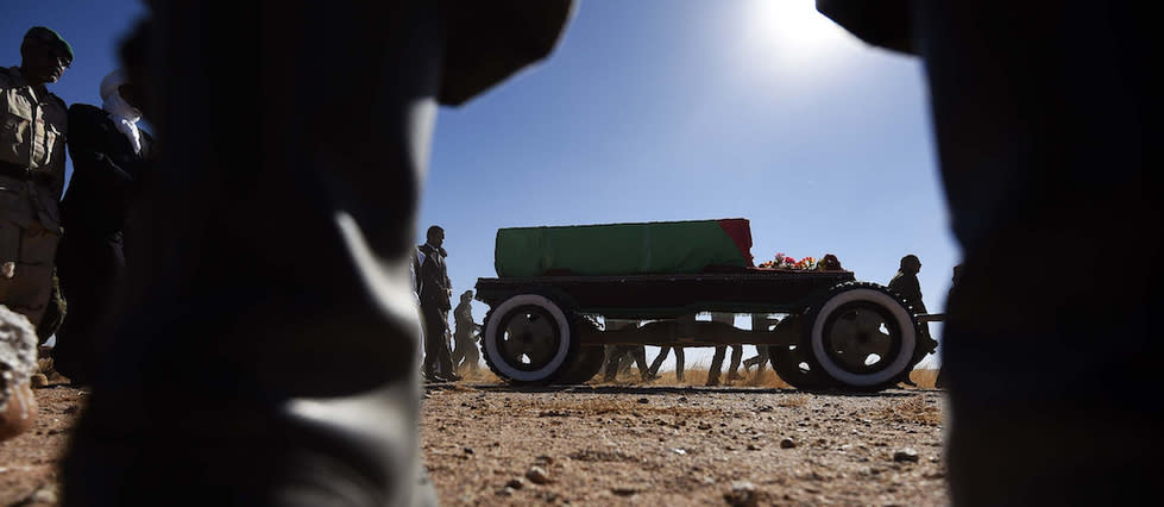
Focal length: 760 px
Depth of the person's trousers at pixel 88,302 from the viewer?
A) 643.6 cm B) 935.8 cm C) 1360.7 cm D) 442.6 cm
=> D
